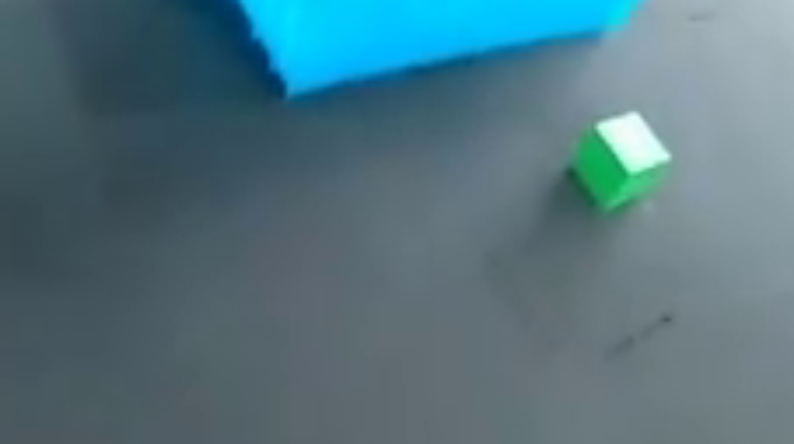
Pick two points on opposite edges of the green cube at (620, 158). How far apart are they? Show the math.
Actual size ≈ 4.5 cm
Opposite edges: (578, 187), (656, 135)
Size in pixels = √((656 - 578)² + (187 - 135)²) = 94 px
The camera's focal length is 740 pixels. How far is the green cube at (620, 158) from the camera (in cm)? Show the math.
Distance from the camera = focal length × actual size / size in pixels = 740 × 4.5 / 94 = 35.4 cm
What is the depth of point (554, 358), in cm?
28.9
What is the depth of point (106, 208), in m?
0.272
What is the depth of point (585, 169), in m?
0.342
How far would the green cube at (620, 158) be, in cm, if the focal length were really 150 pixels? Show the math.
Distance from the camera = focal length × actual size / size in pixels = 150 × 4.5 / 94 = 7.2 cm
